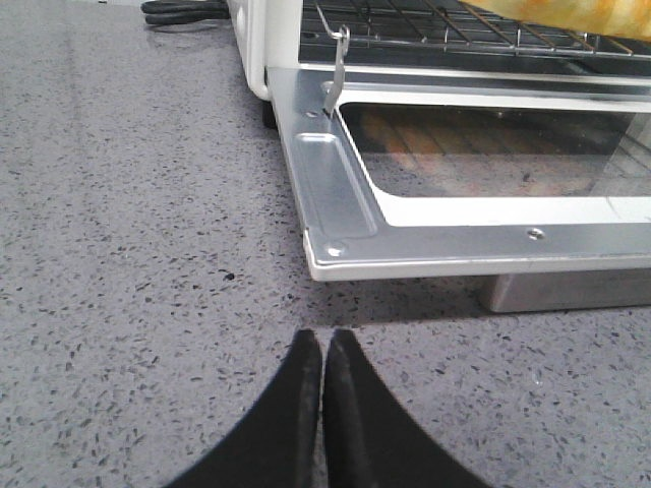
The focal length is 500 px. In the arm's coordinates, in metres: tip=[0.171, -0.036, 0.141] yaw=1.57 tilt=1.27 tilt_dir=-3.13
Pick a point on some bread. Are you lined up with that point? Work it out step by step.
Bread: pixel (608, 17)
Going straight down, the gripper lands at: (321, 464)
Error right in the picture ≈ 0.152 m
Error up in the picture ≈ 0.211 m
Picture right, in the arm's axes = (cos(yaw), sin(yaw)) = (cos(1.57), sin(1.57)) = (0.001, 1.000)
Picture up, in the arm's axes = (-sin(yaw), cos(yaw)) = (-1.000, 0.001)
Move = error right × picture right + error up × picture up = 0.152 × (0.001, 1.000) + 0.211 × (-1.000, 0.001) = (-0.211, 0.152) m
Target = tip + move = (0.171, -0.036) + (-0.211, 0.152) = (-0.040, 0.116) m
Length of the move = √((-0.211)² + 0.152²) = 0.260 m
Lined up (within 0.02 m)? 0.260 ≥ 0.02, so no
